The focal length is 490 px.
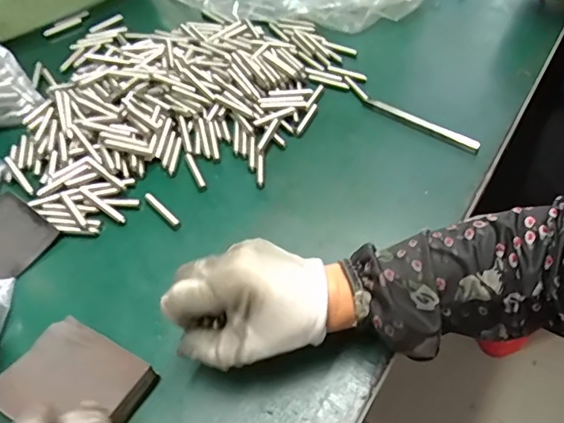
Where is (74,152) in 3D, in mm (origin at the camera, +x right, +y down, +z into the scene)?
(-195, -56, 502)

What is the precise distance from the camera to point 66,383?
1.086 ft

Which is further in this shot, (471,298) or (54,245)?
(54,245)

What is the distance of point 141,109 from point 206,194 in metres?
0.130

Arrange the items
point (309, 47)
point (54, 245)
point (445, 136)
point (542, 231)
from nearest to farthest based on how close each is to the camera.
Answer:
point (542, 231), point (54, 245), point (445, 136), point (309, 47)

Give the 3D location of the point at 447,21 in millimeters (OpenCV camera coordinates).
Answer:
(235, -269, 675)

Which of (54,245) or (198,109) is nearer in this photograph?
(54,245)

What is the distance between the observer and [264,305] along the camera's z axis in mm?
309

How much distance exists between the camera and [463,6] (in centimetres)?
69.5

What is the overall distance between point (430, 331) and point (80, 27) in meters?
0.607

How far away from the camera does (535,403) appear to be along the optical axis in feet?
3.310

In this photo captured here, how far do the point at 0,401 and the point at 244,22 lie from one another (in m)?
0.495

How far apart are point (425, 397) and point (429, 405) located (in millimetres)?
20

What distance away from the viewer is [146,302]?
1.307ft

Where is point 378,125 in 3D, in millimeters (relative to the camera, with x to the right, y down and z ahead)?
(106, -93, 521)

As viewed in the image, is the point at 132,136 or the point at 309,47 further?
the point at 309,47

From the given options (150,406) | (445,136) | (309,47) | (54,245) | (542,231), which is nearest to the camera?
(542,231)

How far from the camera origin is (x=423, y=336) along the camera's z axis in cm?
31.0

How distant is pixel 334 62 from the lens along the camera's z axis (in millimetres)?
599

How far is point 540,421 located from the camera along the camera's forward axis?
100.2 cm

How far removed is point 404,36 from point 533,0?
9.21 inches

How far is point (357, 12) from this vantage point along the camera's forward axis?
0.640 m

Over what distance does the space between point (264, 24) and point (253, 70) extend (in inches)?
5.91
